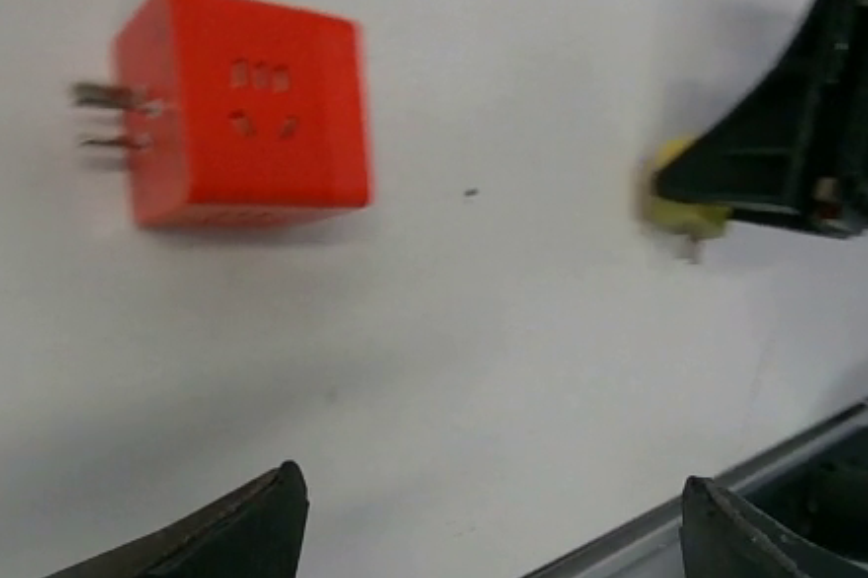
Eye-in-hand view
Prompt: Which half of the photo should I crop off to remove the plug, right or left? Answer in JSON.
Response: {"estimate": "left"}

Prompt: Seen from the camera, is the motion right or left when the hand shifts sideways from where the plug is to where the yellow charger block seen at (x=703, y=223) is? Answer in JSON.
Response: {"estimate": "right"}

